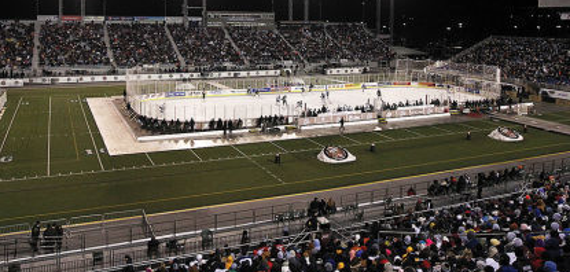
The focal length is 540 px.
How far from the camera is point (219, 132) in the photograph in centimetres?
3854

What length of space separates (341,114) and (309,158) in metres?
10.8

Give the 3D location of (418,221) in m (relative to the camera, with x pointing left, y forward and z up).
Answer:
(-4.36, 17.64, -2.81)

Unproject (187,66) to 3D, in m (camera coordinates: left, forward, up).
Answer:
(13.25, 72.35, 9.43)

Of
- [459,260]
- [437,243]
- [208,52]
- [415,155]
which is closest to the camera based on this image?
[459,260]

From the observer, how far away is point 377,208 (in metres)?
22.9

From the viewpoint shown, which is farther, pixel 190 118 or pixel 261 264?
pixel 190 118

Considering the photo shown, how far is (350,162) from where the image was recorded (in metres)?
31.9

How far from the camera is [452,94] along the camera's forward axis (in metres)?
58.1

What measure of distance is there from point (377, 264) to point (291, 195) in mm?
14768

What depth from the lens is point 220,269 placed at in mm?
12628

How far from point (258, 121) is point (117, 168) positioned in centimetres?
1282

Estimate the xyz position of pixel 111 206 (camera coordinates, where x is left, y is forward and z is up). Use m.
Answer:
(7.73, 23.94, -3.15)

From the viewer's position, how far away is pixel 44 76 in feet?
210

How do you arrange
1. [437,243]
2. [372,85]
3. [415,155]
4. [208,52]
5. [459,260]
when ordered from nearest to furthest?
[459,260], [437,243], [415,155], [372,85], [208,52]

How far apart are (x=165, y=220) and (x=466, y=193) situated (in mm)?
13002

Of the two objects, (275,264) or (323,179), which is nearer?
(275,264)

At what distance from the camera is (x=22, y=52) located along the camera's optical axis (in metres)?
67.7

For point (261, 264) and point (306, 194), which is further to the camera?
point (306, 194)

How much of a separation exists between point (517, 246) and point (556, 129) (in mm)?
35266

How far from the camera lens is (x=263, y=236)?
19173 mm

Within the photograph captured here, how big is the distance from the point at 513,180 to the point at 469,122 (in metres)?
19.3

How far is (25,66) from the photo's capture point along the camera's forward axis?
6507 cm
